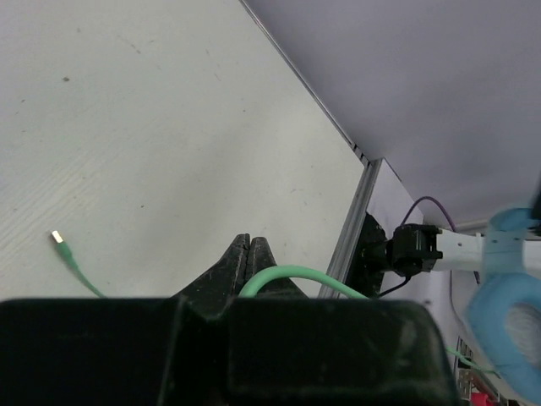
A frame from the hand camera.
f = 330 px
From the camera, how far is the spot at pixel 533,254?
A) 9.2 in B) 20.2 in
B
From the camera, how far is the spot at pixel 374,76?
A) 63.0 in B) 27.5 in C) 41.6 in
B
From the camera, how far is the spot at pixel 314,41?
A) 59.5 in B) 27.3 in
B
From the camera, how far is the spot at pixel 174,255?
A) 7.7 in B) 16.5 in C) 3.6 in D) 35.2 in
B
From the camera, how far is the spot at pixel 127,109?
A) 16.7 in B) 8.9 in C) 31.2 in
A
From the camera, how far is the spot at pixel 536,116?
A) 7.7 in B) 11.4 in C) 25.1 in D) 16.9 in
C
